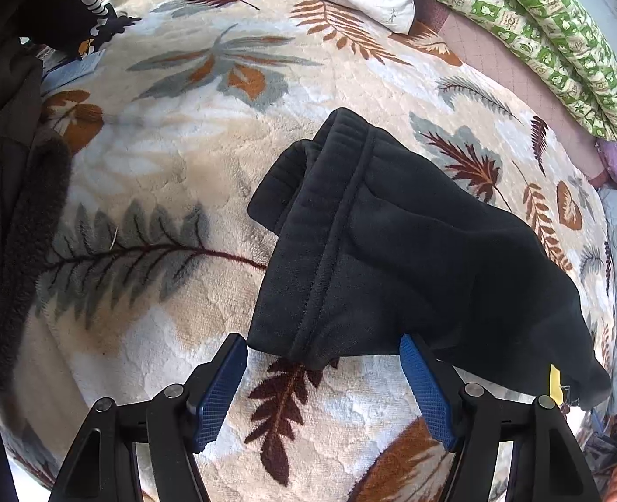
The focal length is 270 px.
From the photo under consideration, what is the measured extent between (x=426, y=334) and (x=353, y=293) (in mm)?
49

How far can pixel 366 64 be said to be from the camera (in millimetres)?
244

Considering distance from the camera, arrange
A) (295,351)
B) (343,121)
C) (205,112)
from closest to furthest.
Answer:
(295,351)
(343,121)
(205,112)

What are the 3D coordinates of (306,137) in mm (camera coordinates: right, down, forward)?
(-2, -81, 181)

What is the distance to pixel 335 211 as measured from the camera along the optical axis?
12.6 cm

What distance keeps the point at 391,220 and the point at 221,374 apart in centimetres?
10.1

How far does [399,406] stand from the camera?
0.478 feet

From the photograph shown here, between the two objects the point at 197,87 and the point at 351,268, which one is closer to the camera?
the point at 351,268

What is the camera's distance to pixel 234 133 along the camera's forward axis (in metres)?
0.17

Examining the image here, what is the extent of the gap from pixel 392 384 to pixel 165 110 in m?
0.25

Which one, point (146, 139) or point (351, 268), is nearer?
point (351, 268)

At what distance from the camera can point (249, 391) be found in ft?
0.41

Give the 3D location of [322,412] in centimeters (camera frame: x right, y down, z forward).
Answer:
(0.7, 9.0, 13.2)

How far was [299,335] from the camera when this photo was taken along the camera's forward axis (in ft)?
0.38

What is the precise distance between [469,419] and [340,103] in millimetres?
234

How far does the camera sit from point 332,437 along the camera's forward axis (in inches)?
5.05

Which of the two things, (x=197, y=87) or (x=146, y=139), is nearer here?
(x=146, y=139)

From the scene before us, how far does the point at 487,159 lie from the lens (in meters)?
0.26

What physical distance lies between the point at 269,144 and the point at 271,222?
0.190 ft

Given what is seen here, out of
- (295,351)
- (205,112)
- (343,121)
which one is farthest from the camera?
(205,112)

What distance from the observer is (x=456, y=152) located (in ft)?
0.79

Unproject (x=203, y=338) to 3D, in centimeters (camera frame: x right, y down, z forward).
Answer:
(-5.5, 4.4, 12.7)

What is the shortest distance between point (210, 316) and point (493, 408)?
131 millimetres
